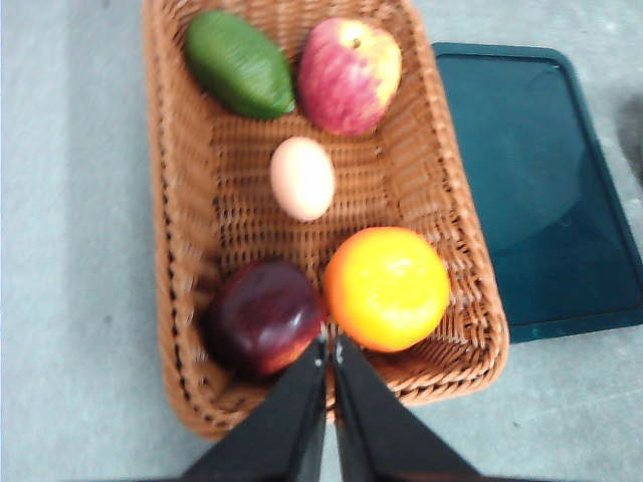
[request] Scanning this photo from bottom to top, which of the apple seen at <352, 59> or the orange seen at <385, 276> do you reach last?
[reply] The apple
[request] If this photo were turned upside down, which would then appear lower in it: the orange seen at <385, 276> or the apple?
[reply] The apple
